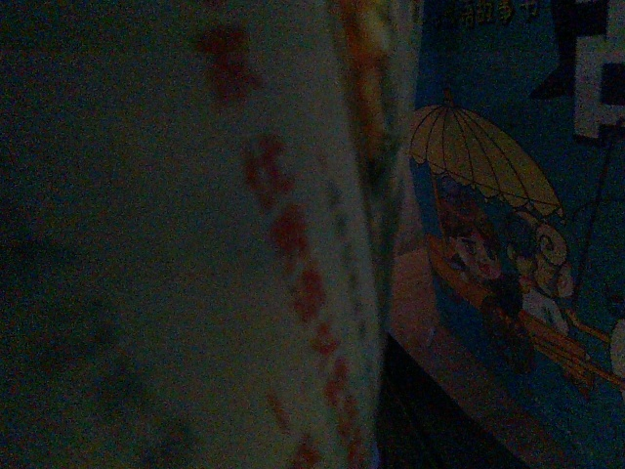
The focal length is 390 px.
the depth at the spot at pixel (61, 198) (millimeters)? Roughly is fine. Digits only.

45

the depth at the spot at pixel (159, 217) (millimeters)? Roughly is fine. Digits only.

49

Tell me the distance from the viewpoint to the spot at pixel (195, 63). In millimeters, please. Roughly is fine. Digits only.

50

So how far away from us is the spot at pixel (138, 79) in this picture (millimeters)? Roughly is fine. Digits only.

48

